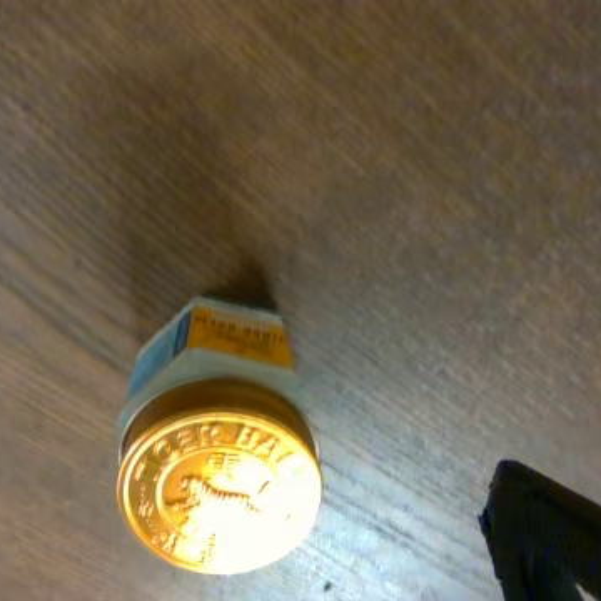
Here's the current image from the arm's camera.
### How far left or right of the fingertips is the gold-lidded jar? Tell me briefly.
Roughly 0.001 m left for the gold-lidded jar.

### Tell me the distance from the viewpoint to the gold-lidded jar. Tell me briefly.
About 0.099 m from the camera.

